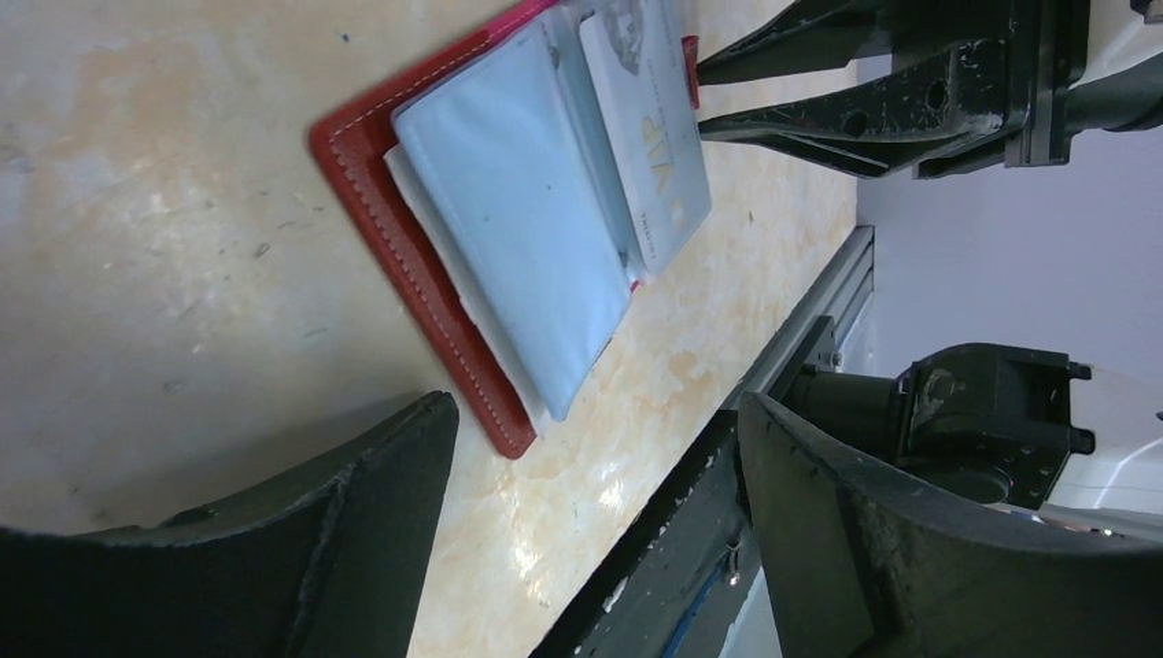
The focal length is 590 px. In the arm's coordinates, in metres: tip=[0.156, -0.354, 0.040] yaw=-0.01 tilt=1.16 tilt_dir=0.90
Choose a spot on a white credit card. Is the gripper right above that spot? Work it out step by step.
White credit card: at (631, 37)
Going straight down, the gripper lands at: (515, 395)
Offset right in the image ≈ 0.041 m
Offset up in the image ≈ 0.108 m
Image right, in the arm's axes = (cos(yaw), sin(yaw)) = (cos(-0.01), sin(-0.01)) = (1.000, -0.010)
Image up, in the arm's axes = (-sin(yaw), cos(yaw)) = (0.010, 1.000)
Move = offset right × image right + offset up × image up = 0.041 × (1.000, -0.010) + 0.108 × (0.010, 1.000) = (0.042, 0.108) m
Goal = tip + move = (0.156, -0.354) + (0.042, 0.108) = (0.198, -0.246) m
Length of the move = √(0.042² + 0.108²) = 0.116 m
Lined up (within 0.02 m)? 0.116 ≥ 0.02, so no
